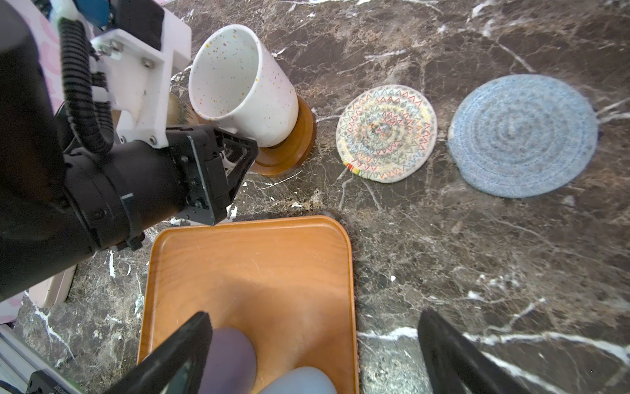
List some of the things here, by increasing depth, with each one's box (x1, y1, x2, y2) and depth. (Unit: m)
- blue round coaster: [448, 75, 598, 198]; 0.195 m
- multicolored woven coaster: [336, 85, 437, 183]; 0.241 m
- orange tray: [138, 216, 359, 394]; 0.256 m
- white speckled cup: [189, 25, 298, 147]; 0.272 m

